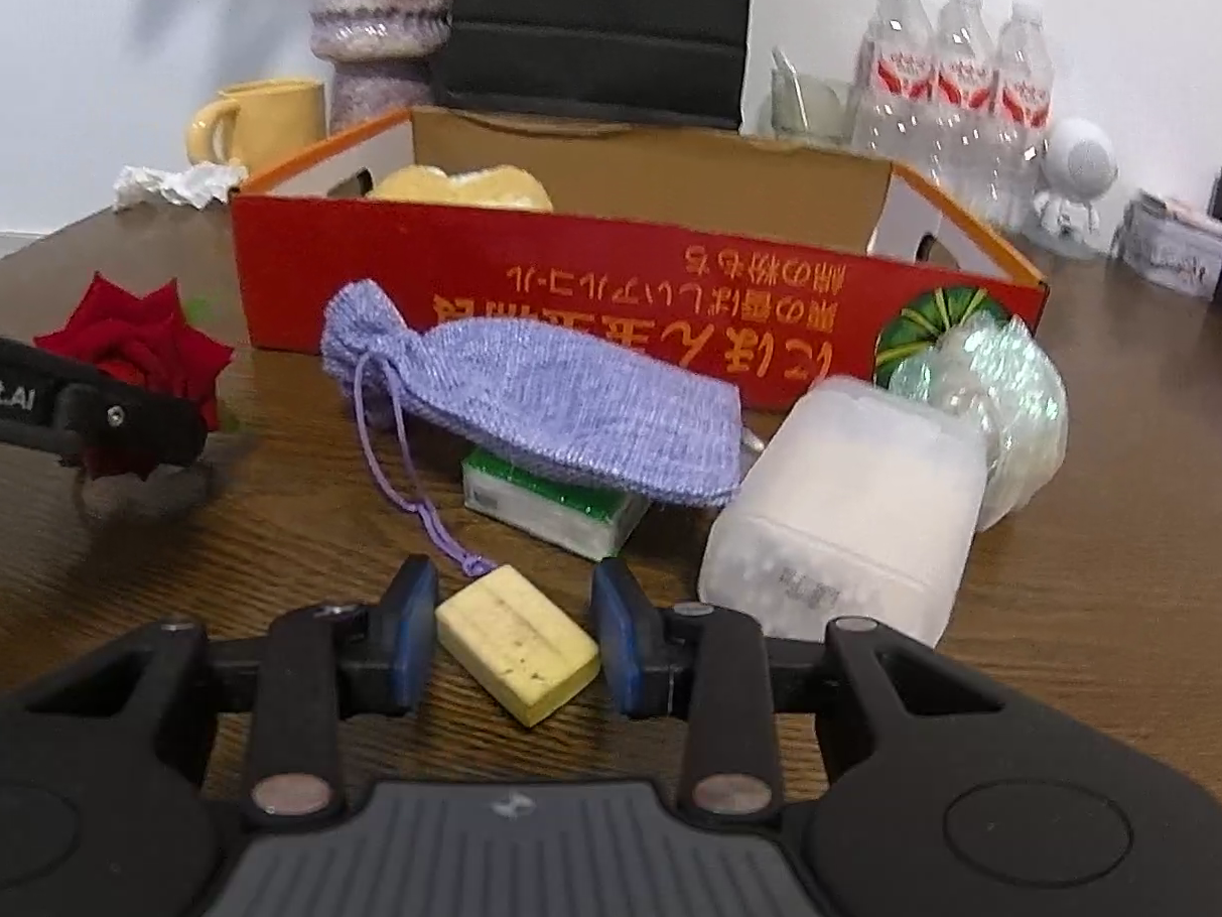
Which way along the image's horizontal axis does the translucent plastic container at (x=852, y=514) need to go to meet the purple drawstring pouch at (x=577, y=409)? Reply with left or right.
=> left
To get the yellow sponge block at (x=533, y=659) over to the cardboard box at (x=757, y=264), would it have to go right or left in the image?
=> right
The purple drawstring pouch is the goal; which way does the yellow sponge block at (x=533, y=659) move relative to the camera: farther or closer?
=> farther
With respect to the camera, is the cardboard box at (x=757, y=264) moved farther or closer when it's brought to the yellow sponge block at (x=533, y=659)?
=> closer
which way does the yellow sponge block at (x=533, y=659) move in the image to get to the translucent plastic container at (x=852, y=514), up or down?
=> up
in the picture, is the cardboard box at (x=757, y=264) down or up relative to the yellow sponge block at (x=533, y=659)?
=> up
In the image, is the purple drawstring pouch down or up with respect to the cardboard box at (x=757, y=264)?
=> down
